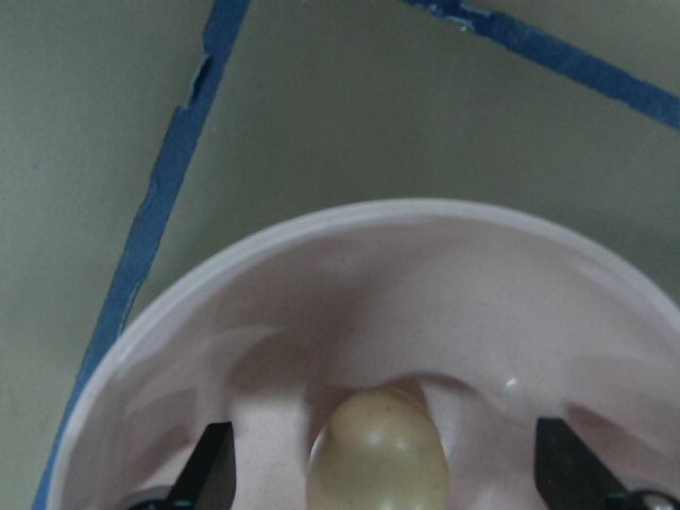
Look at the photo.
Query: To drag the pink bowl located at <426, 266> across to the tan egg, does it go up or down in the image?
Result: down
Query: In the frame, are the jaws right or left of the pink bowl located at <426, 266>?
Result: left
